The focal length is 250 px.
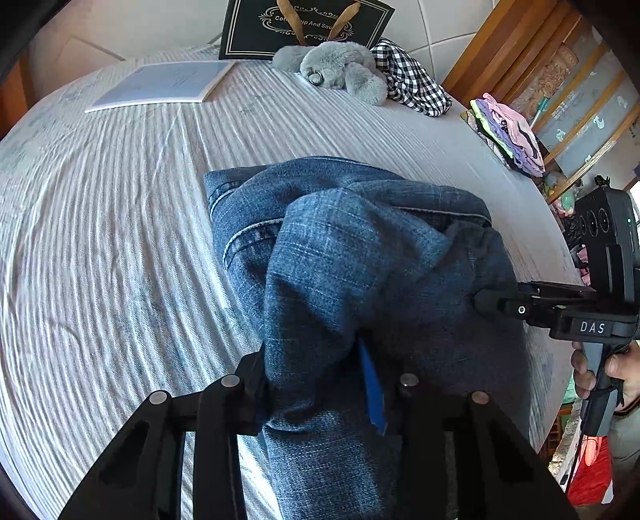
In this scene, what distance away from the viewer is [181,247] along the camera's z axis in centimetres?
14.4

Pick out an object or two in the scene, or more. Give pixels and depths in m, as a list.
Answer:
- grey plush toy [336,67]: 0.261 m
- bed [119,248]: 0.128 m

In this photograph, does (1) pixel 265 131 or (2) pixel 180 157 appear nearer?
(2) pixel 180 157

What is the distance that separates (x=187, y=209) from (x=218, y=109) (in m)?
0.146

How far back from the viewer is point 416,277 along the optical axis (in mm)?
114

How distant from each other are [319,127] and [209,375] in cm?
25.9

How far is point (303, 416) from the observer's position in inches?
3.32

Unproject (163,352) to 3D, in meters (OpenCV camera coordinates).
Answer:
(-0.088, 0.046, 0.115)

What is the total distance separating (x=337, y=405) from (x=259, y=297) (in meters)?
0.055

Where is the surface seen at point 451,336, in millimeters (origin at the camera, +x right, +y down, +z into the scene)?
(78, 37, 125)

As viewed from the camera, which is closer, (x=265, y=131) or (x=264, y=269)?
(x=264, y=269)

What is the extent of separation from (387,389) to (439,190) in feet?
0.422

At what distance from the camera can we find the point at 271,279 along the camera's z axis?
0.302 feet

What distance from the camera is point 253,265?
0.103 meters

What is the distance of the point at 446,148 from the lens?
1.085ft

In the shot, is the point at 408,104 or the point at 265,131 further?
the point at 408,104

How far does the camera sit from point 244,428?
60 millimetres

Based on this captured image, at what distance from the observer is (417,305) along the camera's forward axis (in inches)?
4.73
